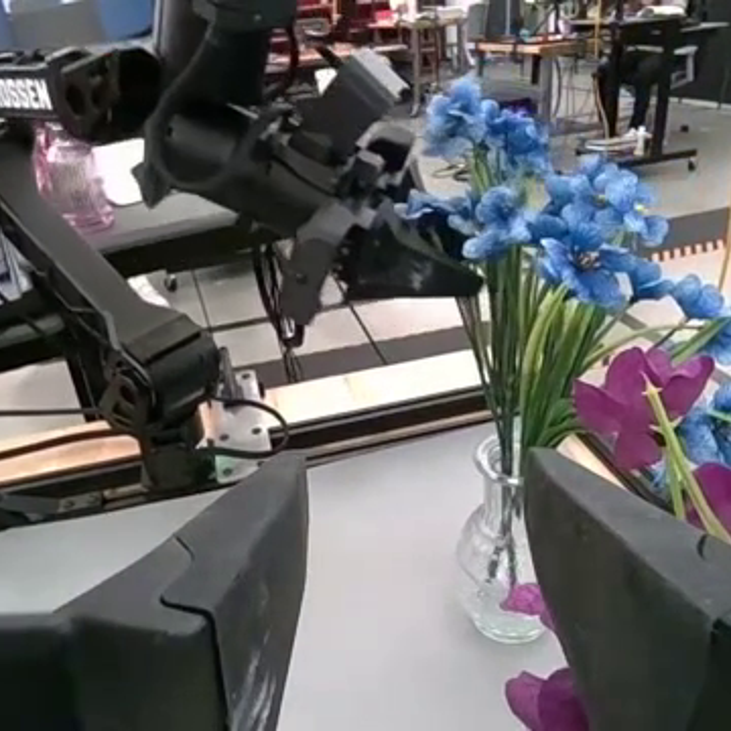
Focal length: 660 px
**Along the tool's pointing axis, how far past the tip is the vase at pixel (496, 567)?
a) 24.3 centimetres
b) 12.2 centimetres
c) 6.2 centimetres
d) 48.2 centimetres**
a) 24.3 centimetres

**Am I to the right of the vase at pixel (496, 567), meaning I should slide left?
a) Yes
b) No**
b) No

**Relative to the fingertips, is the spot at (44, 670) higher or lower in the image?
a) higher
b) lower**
b) lower

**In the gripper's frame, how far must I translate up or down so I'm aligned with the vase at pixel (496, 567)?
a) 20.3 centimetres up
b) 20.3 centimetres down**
b) 20.3 centimetres down

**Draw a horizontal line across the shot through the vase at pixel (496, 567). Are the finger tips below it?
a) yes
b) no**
b) no

